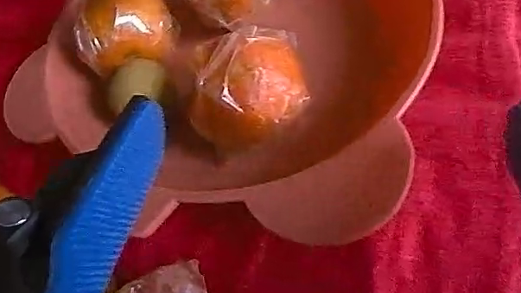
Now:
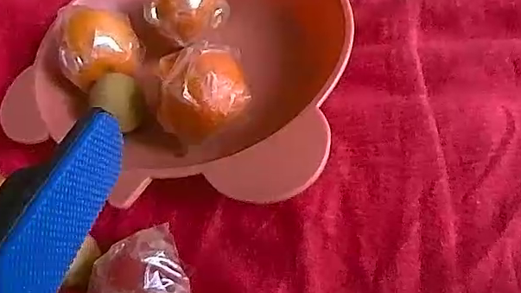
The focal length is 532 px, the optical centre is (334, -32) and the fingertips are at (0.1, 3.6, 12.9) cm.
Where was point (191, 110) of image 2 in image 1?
[231, 115]
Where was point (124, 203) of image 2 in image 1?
[145, 231]
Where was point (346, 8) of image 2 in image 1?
out of view
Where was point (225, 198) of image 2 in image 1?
[269, 233]
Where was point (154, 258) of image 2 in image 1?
out of view
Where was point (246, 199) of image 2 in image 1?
[296, 238]
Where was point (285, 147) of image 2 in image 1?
[354, 172]
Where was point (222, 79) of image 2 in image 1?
[274, 76]
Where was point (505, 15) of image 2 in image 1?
out of view
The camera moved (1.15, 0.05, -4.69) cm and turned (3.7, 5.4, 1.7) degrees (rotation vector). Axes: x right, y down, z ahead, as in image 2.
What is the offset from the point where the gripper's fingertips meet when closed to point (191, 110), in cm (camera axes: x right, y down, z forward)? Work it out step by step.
Same point in image 1: (231, 115)
Lens distortion: small
Without the rotation = (231, 115) rotated by (-3.7, -5.4, -1.7) degrees = (180, 161)
Disparity in y = 161 - 110 = 51 px
Pixels from centre = 161 - (-32) = 193 px
Depth = (focal length × move down - pixels from centre × move ahead) / disparity = (532 × 0.05 - 193 × (-4.69)) / 51 = (26.6 - (-905.17)) / 51 = 931.77 / 51 = 18.3 cm
Right of the camera ≈ -5.2 cm
Down from the camera ≈ 5.1 cm
From the fingertips = (right, down, depth) - fingertips = (-5.2, 5.1, 18.3) - (0.1, 3.6, 12.9) = (-5.3, 1.5, 5.4) cm
Between the fingers? no
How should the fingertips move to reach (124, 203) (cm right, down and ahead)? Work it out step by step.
Same point in image 1: (145, 231)
Lens distortion: large, but it mostly cancels out here
Without the rotation = (145, 231) rotated by (-3.7, -5.4, -1.7) degrees = (87, 294)
Disparity in y = 294 - 203 = 91 px
Pixels from centre = 294 - (-32) = 326 px
Depth = (focal length × move down - pixels from centre × move ahead) / disparity = (532 × 0.05 - 326 × (-4.69)) / 91 = (26.6 - (-1528.94)) / 91 = 1555.54 / 91 = 17.1 cm
Right of the camera ≈ -7.7 cm
Down from the camera ≈ 8.7 cm
From the fingertips = (right, down, depth) - fingertips = (-7.7, 8.7, 17.1) - (0.1, 3.6, 12.9) = (-7.8, 5.1, 4.2) cm
Between the fingers? no
